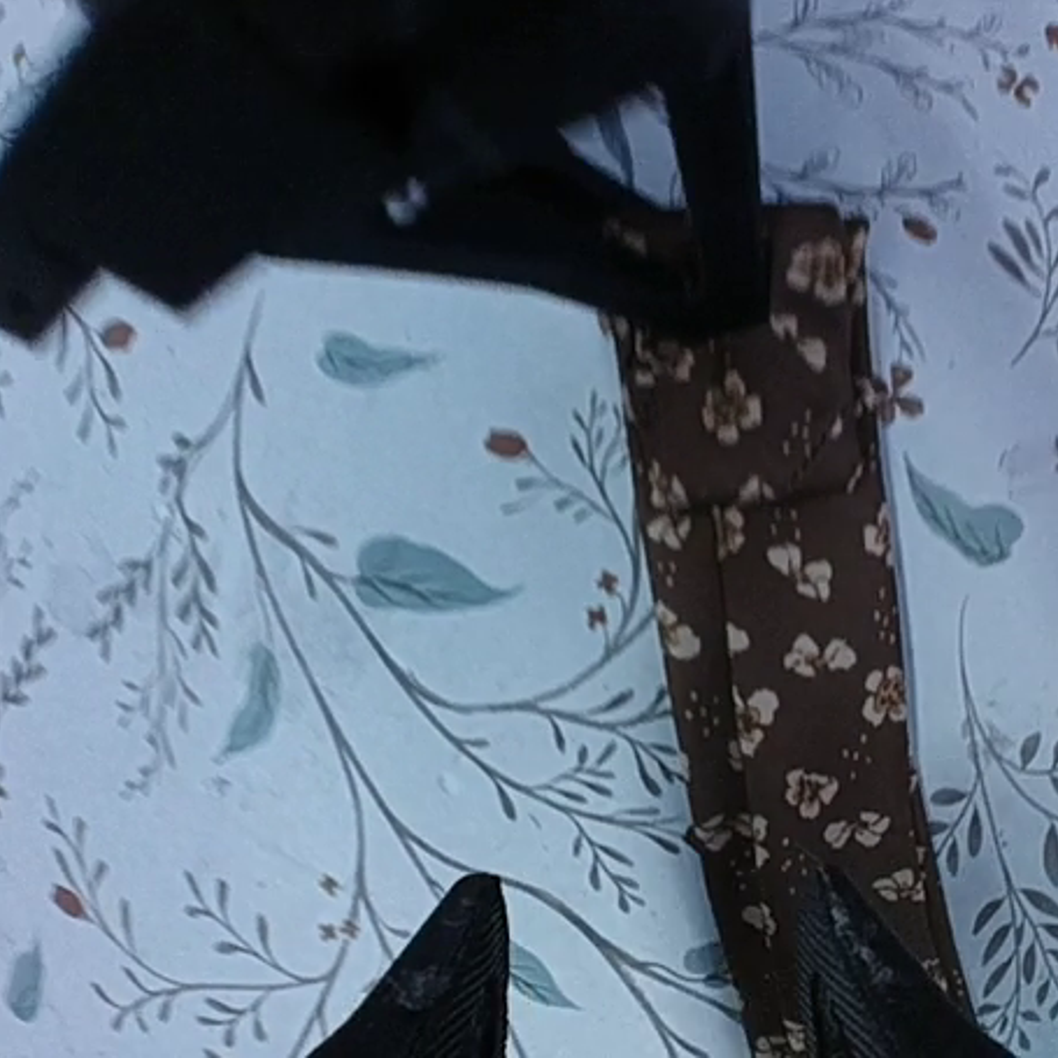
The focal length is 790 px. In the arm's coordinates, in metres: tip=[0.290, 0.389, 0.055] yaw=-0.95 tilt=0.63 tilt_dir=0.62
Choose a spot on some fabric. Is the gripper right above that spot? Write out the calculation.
Fabric: pixel (756, 463)
Where the gripper would land: (653, 825)
Offset right in the image ≈ 0.018 m
Offset up in the image ≈ 0.062 m
Image right, in the arm's axes = (cos(yaw), sin(yaw)) = (cos(-0.95), sin(-0.95)) = (0.582, -0.813)
Image up, in the arm's axes = (-sin(yaw), cos(yaw)) = (0.813, 0.582)
Move = offset right × image right + offset up × image up = 0.018 × (0.582, -0.813) + 0.062 × (0.813, 0.582) = (0.061, 0.021) m
Goal = tip + move = (0.290, 0.389) + (0.061, 0.021) = (0.351, 0.410) m
Length of the move = √(0.061² + 0.021²) = 0.065 m
Lined up (within 0.02 m)? 0.065 ≥ 0.02, so no
